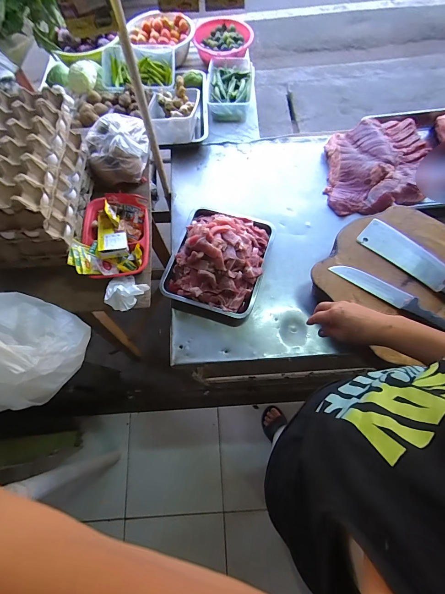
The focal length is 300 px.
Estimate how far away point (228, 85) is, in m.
1.048
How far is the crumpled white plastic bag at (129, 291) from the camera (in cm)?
64.1
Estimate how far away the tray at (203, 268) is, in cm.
80.1
